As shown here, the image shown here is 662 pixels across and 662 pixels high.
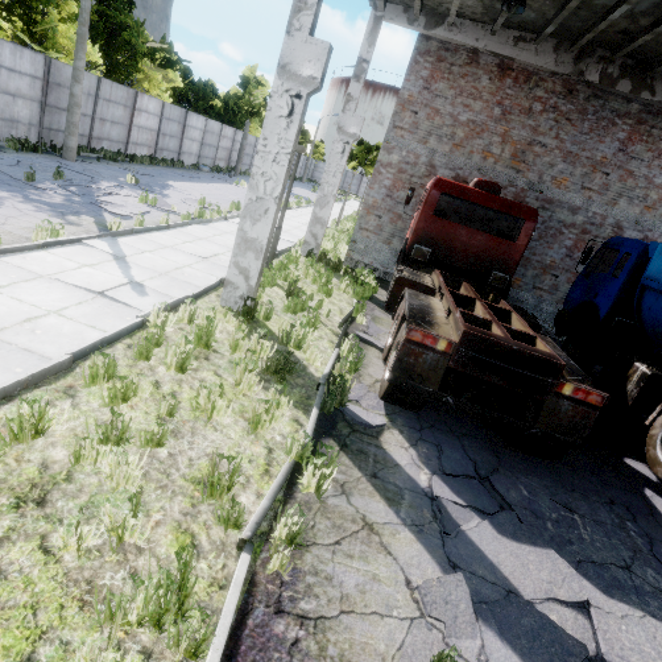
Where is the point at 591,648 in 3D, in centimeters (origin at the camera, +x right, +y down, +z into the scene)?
(224, 272, 377)

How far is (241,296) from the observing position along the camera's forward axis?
8133 millimetres

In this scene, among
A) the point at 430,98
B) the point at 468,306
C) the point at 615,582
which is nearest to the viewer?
the point at 615,582

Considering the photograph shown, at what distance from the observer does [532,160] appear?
13.4 m

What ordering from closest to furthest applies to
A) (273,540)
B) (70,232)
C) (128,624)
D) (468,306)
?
(128,624), (273,540), (468,306), (70,232)

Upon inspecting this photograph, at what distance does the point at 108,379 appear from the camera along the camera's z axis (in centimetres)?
496

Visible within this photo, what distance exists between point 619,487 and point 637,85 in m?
11.6

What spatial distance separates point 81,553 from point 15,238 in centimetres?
753

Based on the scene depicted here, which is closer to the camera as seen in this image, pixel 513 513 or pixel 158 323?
pixel 513 513

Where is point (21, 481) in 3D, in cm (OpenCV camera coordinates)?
(-251, 122, 349)

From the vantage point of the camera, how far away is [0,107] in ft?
52.0

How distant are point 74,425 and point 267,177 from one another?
502 centimetres

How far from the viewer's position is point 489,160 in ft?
44.7

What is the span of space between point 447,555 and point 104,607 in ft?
9.73

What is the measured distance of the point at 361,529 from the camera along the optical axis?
13.7 ft

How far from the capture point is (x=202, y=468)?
4.23 meters

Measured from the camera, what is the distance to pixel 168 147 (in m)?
27.6

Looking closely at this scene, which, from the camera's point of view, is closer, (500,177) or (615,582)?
(615,582)

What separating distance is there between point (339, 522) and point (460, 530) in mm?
1393

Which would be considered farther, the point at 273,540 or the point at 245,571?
the point at 273,540

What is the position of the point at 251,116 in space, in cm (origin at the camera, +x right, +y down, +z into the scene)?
(-858, -2312, 4432)

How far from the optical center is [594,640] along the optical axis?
3.85 m

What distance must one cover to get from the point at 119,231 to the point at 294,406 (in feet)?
23.9
